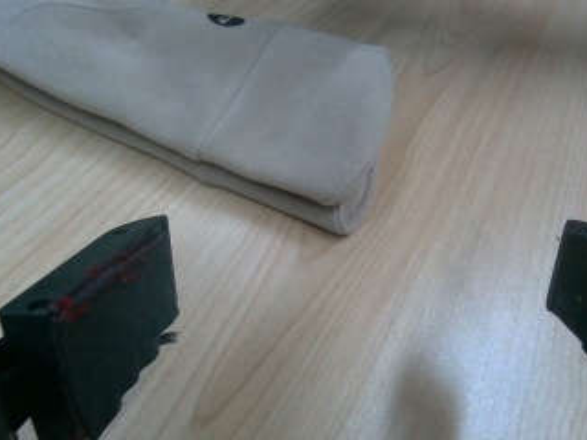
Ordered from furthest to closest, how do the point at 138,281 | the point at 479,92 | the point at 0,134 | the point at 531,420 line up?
the point at 479,92 → the point at 0,134 → the point at 531,420 → the point at 138,281

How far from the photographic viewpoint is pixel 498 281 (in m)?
0.136

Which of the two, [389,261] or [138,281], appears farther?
[389,261]

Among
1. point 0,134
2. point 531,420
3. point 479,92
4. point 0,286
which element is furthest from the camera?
point 479,92

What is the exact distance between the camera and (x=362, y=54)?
149mm

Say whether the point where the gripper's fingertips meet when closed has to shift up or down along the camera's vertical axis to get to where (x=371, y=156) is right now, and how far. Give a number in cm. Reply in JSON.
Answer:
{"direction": "up", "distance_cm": 3.0}

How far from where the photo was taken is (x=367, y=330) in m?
0.125

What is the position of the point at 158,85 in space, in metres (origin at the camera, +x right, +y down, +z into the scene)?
(-0.051, -0.051, 0.154)

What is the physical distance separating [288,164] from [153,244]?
0.069 meters

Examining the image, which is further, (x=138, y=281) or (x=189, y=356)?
(x=189, y=356)

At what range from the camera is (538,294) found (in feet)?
0.436

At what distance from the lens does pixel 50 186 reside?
0.156m

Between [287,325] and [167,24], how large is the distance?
12.4 cm

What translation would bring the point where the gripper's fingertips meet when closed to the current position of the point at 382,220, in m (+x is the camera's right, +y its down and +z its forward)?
(0.015, -0.007, 0.037)

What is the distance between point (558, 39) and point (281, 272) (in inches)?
8.97

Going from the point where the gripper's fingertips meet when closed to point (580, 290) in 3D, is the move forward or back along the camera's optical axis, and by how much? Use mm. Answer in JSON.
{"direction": "back", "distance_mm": 36}

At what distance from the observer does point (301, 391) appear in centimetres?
11.5

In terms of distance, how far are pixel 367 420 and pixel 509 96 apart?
0.566 ft

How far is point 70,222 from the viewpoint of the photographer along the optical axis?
14.7cm

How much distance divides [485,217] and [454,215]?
1.3 centimetres

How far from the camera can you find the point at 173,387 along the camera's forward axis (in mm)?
115

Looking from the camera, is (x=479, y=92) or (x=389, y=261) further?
(x=479, y=92)

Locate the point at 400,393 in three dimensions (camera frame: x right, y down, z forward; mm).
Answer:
(32, 51, 114)

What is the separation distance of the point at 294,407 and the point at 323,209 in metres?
0.064

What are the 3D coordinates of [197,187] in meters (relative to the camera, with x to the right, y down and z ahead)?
(-0.037, -0.012, 0.157)

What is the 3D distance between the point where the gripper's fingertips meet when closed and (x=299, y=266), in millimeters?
31

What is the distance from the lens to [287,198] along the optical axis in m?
0.146
